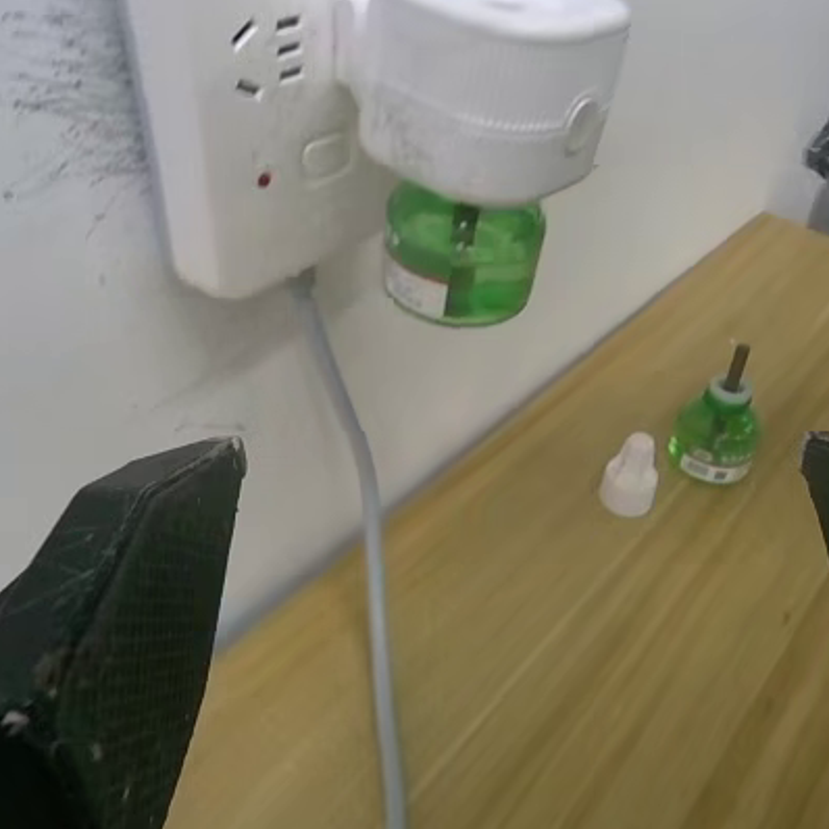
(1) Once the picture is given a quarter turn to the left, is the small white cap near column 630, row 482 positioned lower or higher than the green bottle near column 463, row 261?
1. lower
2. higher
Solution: 2
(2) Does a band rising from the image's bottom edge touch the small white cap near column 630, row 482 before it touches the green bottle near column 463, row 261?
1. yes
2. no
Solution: 1
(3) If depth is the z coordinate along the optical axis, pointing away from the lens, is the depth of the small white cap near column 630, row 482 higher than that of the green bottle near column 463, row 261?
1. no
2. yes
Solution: 2
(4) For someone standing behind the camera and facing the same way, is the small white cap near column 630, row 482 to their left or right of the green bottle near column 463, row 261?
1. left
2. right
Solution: 2
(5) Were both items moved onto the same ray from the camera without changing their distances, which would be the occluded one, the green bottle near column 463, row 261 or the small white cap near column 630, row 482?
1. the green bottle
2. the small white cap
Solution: 2
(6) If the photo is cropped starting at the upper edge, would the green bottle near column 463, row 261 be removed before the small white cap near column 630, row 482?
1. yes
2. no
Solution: 1
